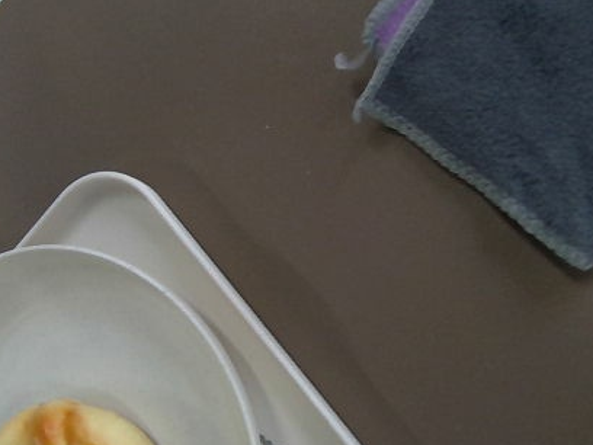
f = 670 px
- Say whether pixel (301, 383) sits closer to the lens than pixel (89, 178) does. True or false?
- true
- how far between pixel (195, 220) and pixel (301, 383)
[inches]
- 3.4 inches
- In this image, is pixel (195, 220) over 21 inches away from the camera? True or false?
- false
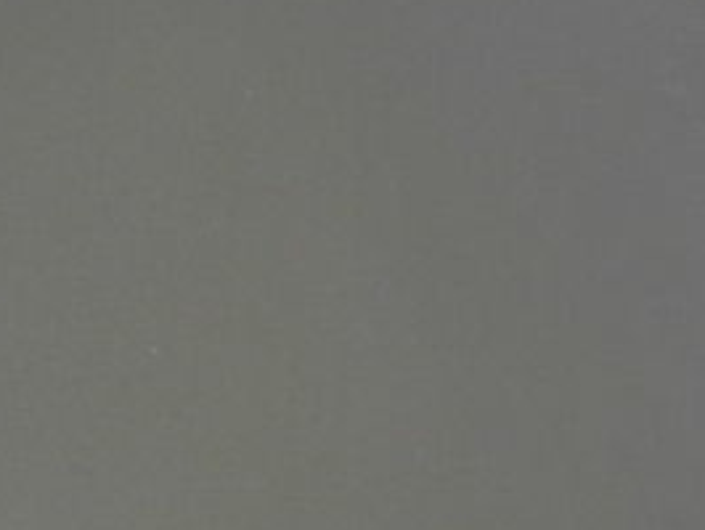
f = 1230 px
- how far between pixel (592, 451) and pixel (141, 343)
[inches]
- 5.5 inches
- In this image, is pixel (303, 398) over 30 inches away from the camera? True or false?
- false
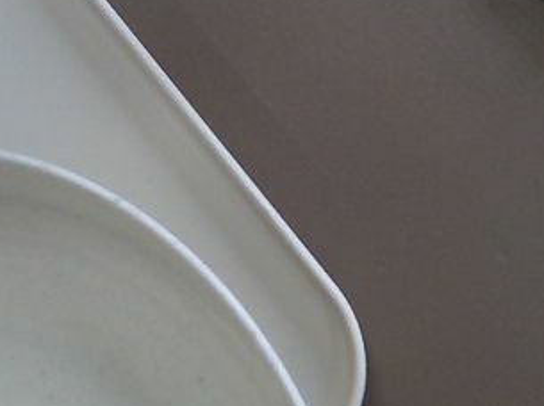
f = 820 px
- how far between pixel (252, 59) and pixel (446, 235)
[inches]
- 3.3 inches
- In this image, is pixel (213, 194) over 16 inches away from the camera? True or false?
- false
